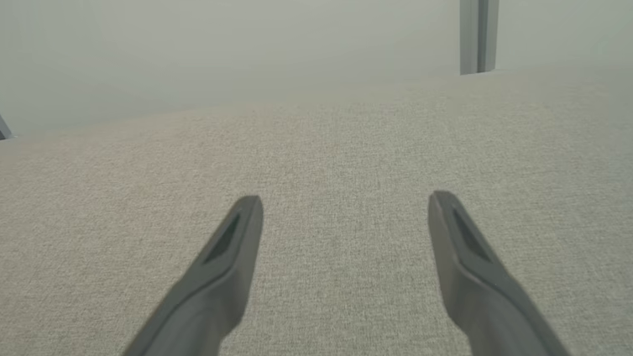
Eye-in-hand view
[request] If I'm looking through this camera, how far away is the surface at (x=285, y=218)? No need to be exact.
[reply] approximately 0.29 m
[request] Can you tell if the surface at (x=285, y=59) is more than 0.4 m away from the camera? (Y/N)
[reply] Y
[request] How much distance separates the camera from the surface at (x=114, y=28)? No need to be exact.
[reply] approximately 0.78 m
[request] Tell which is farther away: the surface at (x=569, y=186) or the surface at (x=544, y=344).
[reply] the surface at (x=569, y=186)
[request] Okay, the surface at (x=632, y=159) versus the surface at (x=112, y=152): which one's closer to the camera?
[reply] the surface at (x=632, y=159)
